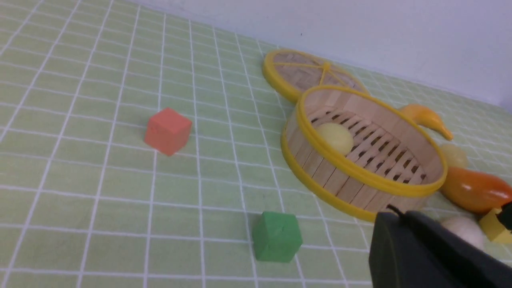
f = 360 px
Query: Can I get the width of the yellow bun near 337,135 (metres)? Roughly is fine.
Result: I'd estimate 0.05 m.
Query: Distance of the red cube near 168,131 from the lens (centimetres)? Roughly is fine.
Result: That's 39 cm.
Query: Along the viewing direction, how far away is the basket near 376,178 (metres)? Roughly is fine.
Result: I'd estimate 0.41 m.
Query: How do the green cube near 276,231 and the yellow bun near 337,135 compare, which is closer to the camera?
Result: The green cube.
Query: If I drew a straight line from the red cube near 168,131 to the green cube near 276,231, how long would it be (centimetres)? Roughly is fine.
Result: Straight line: 16 cm.
